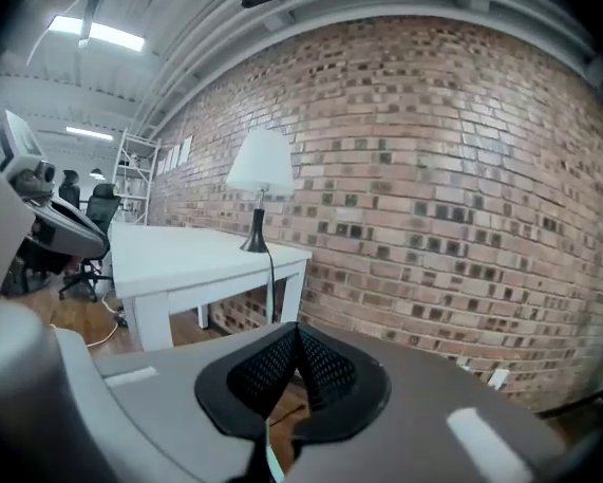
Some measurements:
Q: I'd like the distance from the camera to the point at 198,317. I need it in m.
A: 1.121
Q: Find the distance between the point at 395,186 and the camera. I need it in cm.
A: 52.9
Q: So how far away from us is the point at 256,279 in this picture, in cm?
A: 39.1
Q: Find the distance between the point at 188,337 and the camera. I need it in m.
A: 0.871
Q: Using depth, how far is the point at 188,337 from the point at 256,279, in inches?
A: 40.1
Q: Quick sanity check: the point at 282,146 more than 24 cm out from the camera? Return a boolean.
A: True
